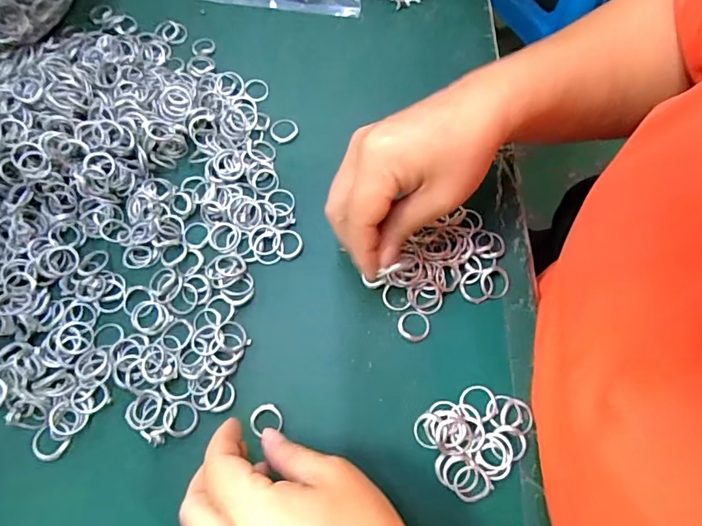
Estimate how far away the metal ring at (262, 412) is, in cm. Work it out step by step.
Endpoints: (249, 425), (282, 415)
Real size ≈ 2.2 cm
Size in the image = sqrt((282 - 249)^2 + (425 - 415)^2) = 34 px
Focal length ≈ 480 px
Depth = focal length * real size / size in the image = 480 * 2.2 / 34 = 31.1 cm
